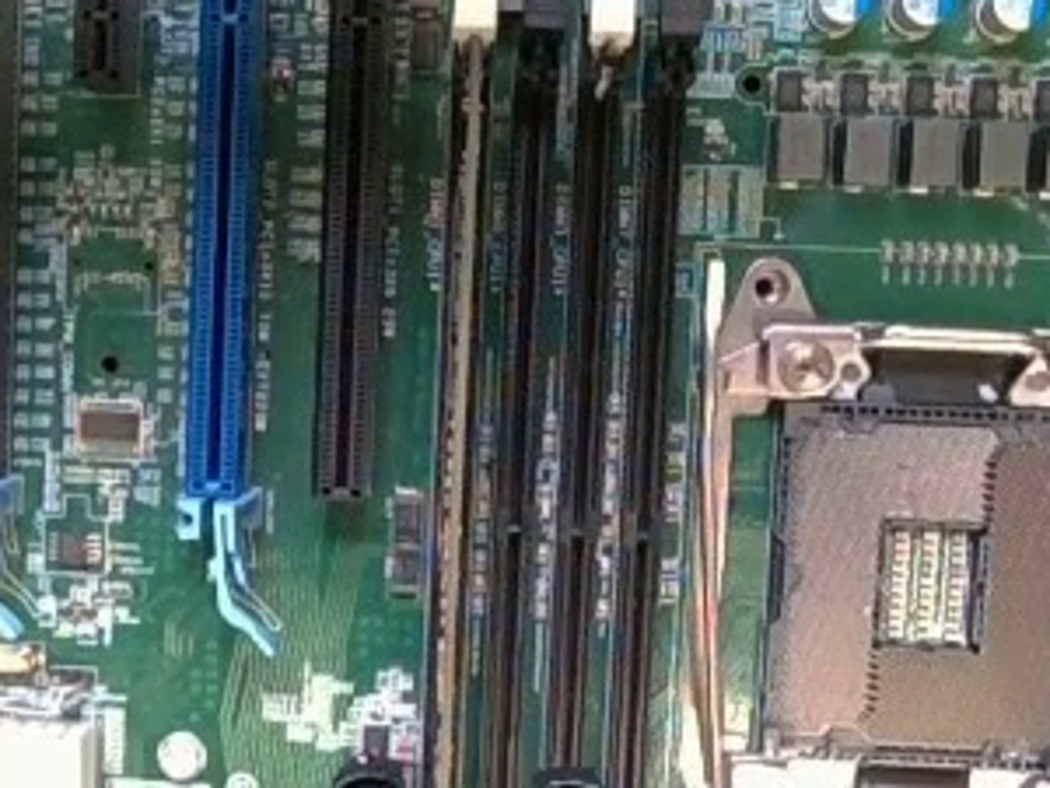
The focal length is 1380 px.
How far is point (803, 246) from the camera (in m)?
0.221
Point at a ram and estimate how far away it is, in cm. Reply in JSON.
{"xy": [453, 439], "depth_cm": 22.4}
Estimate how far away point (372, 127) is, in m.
0.221
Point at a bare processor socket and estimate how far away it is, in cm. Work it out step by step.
Pixel: (932, 579)
Edges: (917, 757), (941, 411)
Size in pixels = sqrt((941 - 917)**2 + (757 - 411)**2) = 347 px
Actual size ~ 5.6 cm
Depth = focal length * actual size / size in pixels = 1380 * 5.6 / 347 = 22.3 cm
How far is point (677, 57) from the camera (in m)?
0.208
